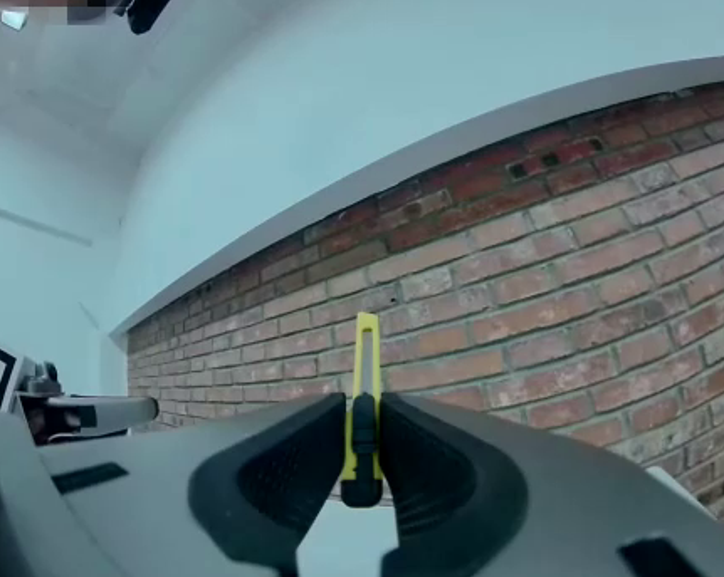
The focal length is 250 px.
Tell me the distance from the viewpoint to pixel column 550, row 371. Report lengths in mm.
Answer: 363mm
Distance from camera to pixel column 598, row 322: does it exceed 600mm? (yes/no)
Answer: no
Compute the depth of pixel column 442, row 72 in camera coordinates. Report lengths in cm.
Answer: 41.0cm
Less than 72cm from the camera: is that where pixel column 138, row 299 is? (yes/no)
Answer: no
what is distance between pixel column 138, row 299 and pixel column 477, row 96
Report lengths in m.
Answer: 1.478m
